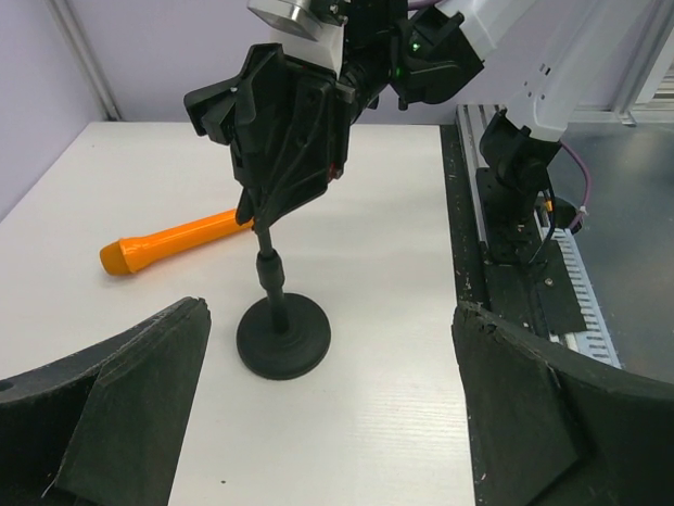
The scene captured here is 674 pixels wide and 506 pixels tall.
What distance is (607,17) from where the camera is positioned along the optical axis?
410 mm

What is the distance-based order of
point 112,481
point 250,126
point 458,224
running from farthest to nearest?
1. point 458,224
2. point 250,126
3. point 112,481

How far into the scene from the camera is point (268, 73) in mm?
277

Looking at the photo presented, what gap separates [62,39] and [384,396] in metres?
0.845

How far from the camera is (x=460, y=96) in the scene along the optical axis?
0.824 meters

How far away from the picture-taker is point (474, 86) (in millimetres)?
809

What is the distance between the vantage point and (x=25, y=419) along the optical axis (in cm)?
6.1

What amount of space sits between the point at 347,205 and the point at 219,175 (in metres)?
0.232

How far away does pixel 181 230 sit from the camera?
0.586m

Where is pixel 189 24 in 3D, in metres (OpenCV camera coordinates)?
(-0.268, -0.415, 0.770)

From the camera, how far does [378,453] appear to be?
41.1 cm

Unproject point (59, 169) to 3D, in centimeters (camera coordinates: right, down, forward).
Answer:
(-49.6, -14.8, 75.5)

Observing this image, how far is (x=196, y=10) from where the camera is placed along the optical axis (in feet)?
2.467

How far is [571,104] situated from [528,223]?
0.172 meters

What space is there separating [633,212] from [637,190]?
54 millimetres

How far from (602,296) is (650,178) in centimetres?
27.5

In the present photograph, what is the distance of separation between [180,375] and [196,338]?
0.056 feet

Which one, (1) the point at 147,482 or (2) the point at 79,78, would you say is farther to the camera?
(2) the point at 79,78

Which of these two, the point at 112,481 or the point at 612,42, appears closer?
the point at 112,481

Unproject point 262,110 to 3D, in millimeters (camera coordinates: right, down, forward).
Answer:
(-49, -94, 281)

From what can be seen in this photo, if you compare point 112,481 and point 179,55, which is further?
point 179,55

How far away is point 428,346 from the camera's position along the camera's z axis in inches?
19.15

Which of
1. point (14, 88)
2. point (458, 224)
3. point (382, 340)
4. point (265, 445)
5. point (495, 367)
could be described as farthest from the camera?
point (14, 88)
